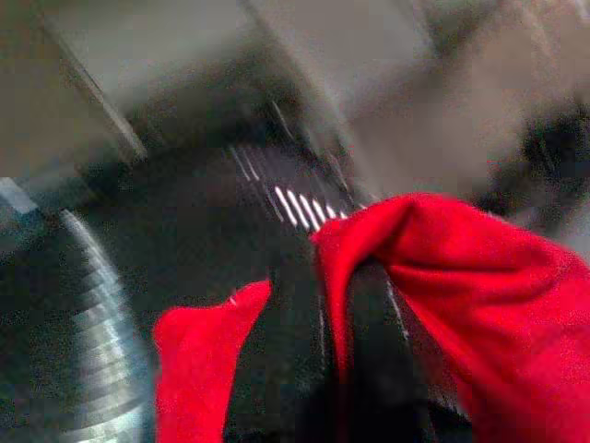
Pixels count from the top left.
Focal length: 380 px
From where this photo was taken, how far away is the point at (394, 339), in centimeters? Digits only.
6.0
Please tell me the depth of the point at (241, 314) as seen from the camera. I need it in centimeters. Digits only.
11.1
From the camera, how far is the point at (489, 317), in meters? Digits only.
0.076
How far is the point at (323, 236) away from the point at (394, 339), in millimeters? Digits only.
36
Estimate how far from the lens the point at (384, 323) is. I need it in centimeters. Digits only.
6.3
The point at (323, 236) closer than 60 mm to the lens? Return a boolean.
false
